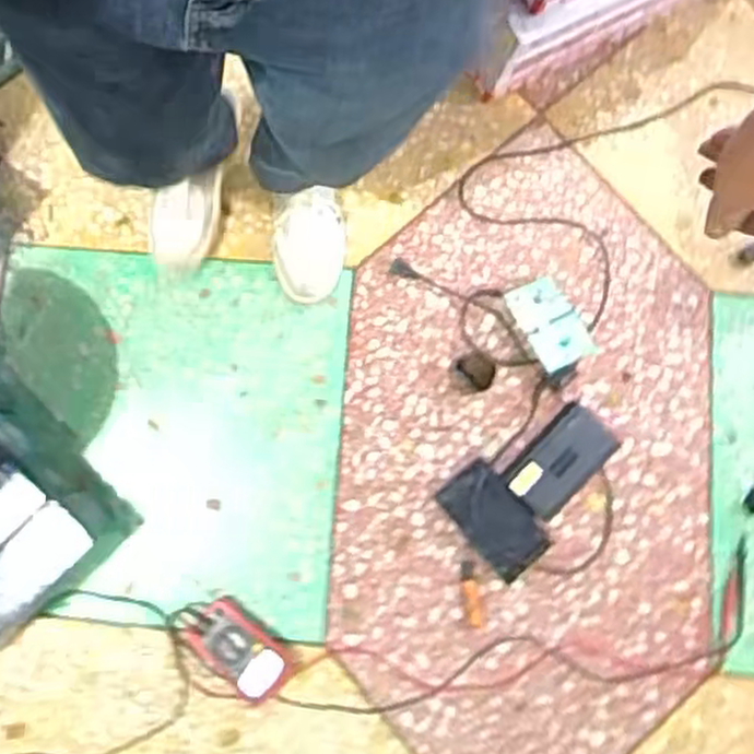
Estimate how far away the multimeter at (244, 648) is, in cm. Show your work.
Endpoints: (198, 610), (278, 689)
Actual size ≈ 14.8 cm
Size in the image = √((278 − 198)² + (689 − 610)²) = 112 px
Focal length ≈ 860 px
Depth = focal length × actual size / size in the image = 860 × 14.8 / 112 = 113.6 cm
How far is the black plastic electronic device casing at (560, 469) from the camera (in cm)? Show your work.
Endpoints: (601, 419), (520, 500)
Actual size ≈ 15.6 cm
Size in the image = √((601 − 520)² + (500 − 419)²) = 115 px
Depth = focal length × actual size / size in the image = 860 × 15.6 / 115 = 116.7 cm
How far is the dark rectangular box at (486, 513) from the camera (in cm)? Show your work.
Endpoints: (453, 476), (532, 563)
Actual size ≈ 16.1 cm
Size in the image = √((532 − 453)² + (563 − 476)²) = 118 px
Depth = focal length × actual size / size in the image = 860 × 16.1 / 118 = 117.3 cm
